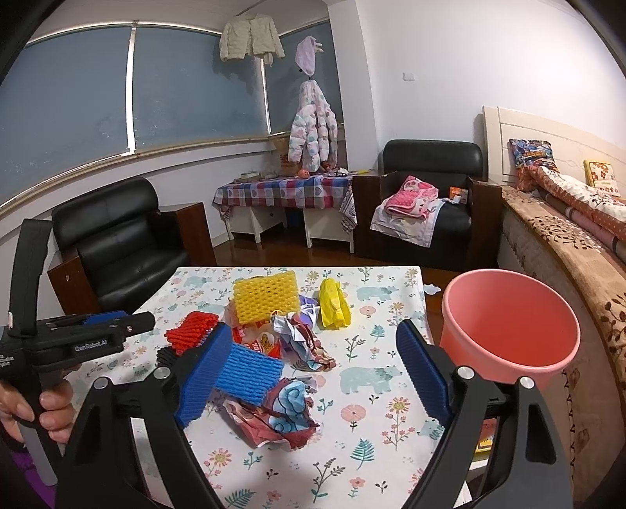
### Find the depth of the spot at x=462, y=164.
142 cm

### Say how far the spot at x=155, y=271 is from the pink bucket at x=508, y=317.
130 cm

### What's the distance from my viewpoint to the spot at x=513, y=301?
30 cm

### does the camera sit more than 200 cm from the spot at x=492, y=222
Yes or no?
no

